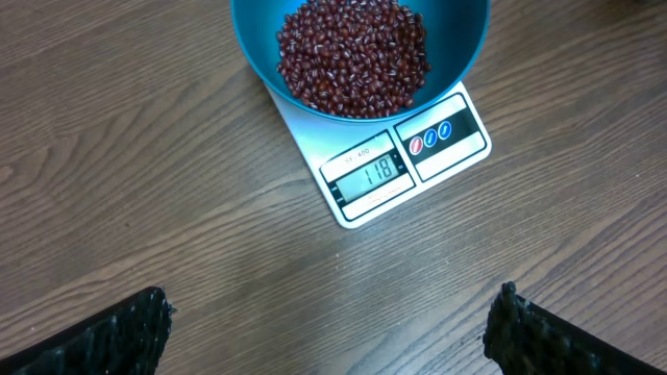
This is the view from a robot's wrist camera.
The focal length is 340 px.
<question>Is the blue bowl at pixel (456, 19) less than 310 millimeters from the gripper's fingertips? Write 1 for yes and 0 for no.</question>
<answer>1</answer>
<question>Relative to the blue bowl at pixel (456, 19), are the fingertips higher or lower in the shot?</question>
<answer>lower</answer>
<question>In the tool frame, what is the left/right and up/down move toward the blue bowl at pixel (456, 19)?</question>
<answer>3.6 inches right, 3.0 inches up</answer>
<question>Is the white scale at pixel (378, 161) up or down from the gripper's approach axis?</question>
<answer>down</answer>
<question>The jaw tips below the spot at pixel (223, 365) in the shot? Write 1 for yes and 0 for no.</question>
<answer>0</answer>
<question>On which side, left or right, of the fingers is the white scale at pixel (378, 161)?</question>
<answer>right</answer>
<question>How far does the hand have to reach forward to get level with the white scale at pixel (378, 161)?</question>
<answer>7.9 inches</answer>
